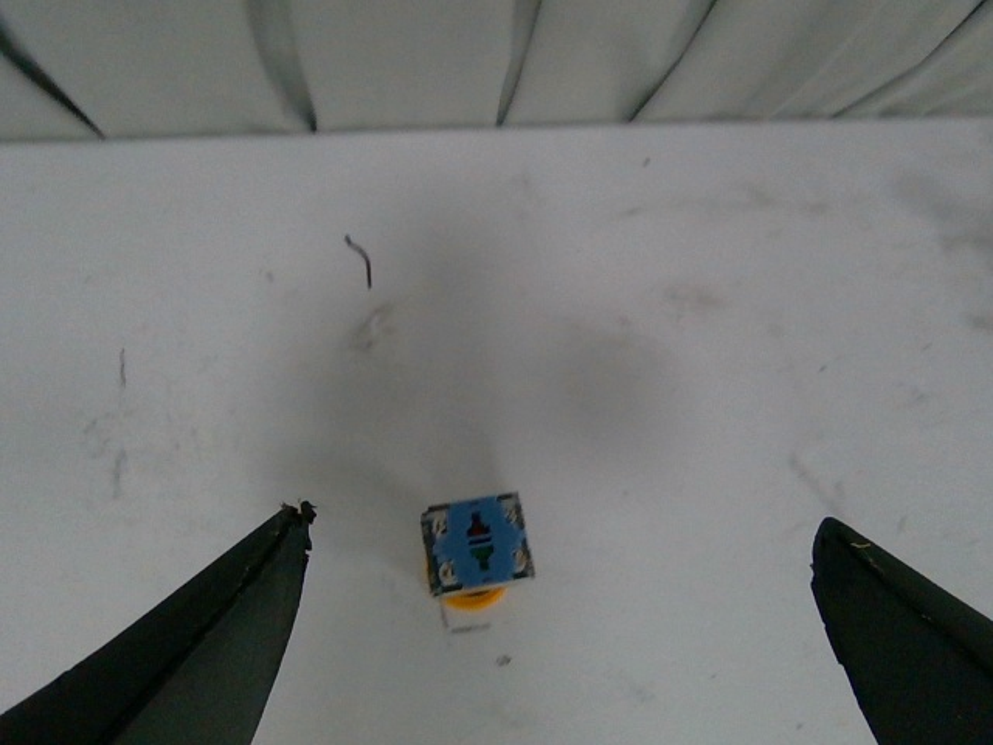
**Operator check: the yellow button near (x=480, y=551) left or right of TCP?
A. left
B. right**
A

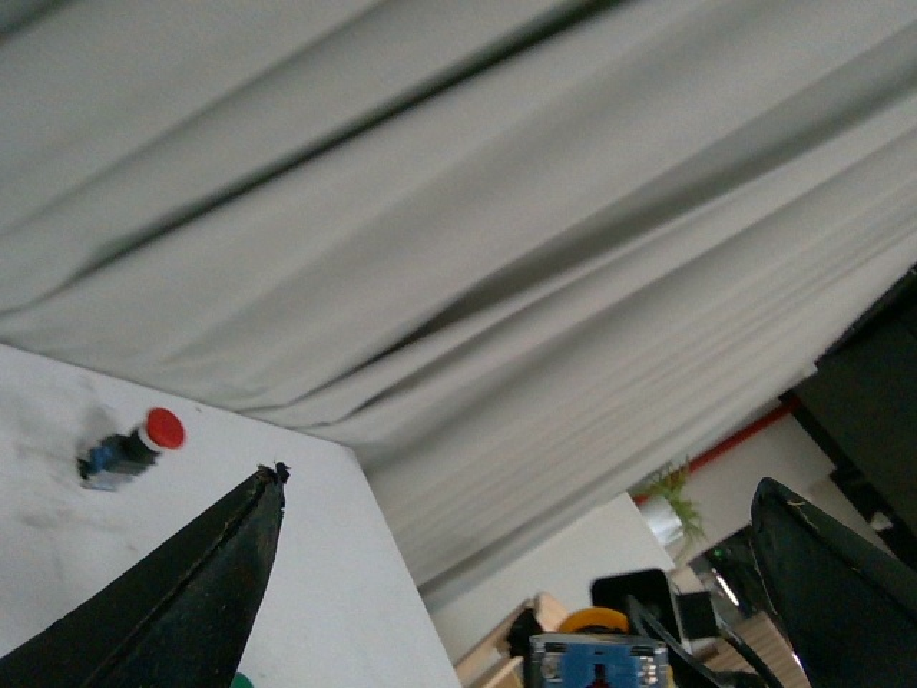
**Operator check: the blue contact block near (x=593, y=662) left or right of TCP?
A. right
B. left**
A

